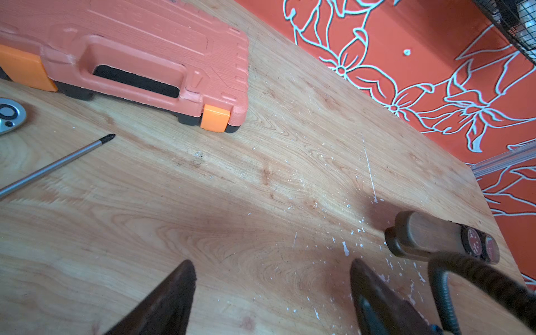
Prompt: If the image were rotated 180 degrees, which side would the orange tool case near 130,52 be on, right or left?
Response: Right.

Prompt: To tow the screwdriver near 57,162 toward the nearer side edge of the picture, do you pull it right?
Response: No.

